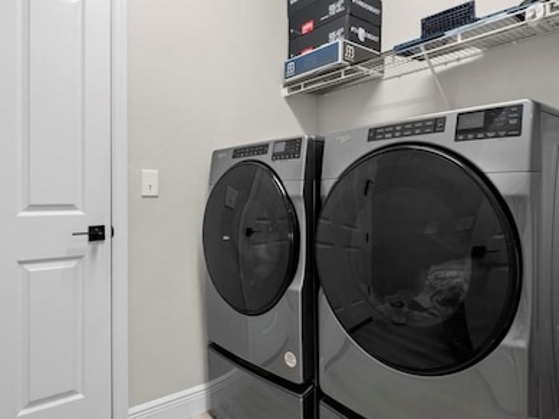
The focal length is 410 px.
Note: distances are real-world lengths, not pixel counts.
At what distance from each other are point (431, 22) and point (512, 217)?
1071 millimetres

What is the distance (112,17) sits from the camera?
1748mm

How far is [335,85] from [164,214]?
1.22 m

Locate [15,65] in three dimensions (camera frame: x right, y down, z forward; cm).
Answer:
(-98, -54, 151)

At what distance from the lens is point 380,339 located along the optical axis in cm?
118

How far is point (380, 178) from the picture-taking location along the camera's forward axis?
3.90ft

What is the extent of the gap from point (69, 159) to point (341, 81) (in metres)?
1.39

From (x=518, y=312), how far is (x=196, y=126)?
1.56 m

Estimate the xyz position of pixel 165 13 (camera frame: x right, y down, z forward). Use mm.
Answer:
(-532, -916, 1911)

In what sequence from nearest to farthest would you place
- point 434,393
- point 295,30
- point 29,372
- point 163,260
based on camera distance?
point 434,393 → point 29,372 → point 163,260 → point 295,30

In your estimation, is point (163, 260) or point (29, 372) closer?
point (29, 372)

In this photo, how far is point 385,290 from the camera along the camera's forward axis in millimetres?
1163

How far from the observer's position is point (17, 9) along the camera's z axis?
59.9 inches

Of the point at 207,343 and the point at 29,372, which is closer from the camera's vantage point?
the point at 29,372

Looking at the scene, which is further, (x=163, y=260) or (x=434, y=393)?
(x=163, y=260)

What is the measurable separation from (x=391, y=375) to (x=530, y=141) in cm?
71

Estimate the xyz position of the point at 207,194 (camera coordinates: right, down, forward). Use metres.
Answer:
(-0.36, -0.07, 2.02)

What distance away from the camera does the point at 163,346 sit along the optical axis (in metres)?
1.90

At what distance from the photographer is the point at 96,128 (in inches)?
67.2

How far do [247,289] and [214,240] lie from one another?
306mm

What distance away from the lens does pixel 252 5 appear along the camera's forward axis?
2.23 m

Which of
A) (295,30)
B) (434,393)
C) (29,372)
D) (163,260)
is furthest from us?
(295,30)

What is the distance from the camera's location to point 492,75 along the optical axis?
1756mm
